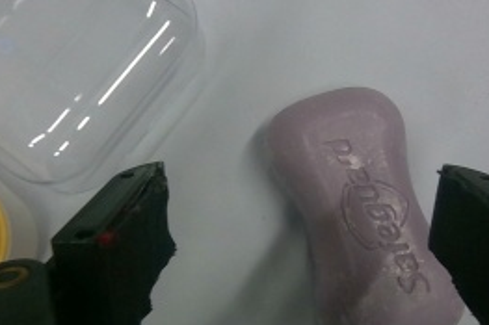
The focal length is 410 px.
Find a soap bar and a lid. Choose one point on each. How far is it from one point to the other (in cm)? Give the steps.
Soap bar: pixel (391, 305), depth ≈ 12.5 cm
Lid: pixel (38, 45), depth ≈ 17.3 cm
Gap in the image plane ≈ 16.8 cm
Depth gap = 17.3 - 12.5 = 4.8 cm
Total distance = sqrt(gap in the image plane^2 + depth gap^2) = sqrt(16.8^2 + 4.8^2) = 17.5 cm
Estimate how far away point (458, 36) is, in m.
0.174
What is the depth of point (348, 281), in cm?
12.9
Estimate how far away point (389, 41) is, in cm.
17.4
